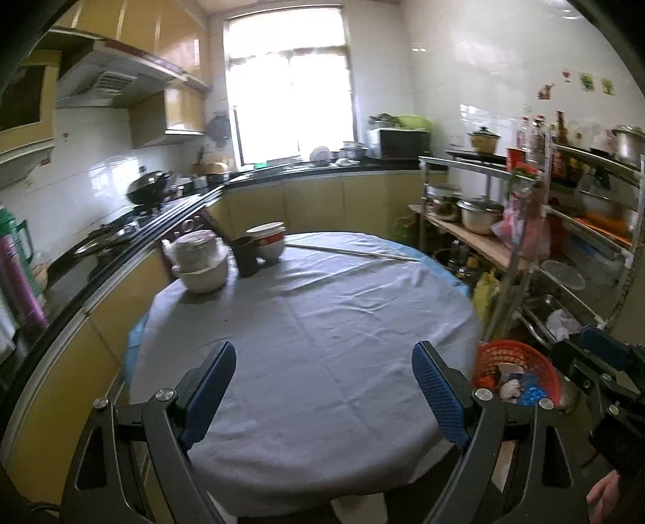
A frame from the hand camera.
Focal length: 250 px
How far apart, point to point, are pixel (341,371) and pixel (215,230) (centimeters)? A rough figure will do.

roughly 52 cm

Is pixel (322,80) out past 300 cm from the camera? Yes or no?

no

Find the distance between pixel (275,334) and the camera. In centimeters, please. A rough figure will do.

About 49 cm.

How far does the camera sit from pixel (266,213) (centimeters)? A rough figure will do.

172 cm, roughly.

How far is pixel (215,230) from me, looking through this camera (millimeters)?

Maybe 657 mm.

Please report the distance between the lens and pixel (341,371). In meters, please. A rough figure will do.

That's 0.40 m.

